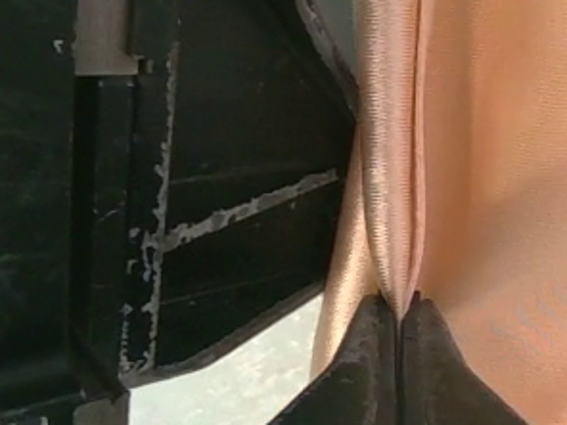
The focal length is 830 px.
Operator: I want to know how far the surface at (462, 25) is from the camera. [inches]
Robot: 6.0 inches, roughly.
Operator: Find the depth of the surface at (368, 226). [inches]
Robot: Somewhere near 5.7 inches.
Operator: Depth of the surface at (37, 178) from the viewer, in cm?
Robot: Roughly 9.3 centimeters from the viewpoint.
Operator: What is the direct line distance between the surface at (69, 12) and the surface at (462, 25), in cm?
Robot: Around 8.7 centimeters.
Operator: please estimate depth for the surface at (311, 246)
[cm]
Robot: Estimated at 15.3 centimeters.
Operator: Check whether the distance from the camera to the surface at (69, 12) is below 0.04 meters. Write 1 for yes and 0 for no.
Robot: 0
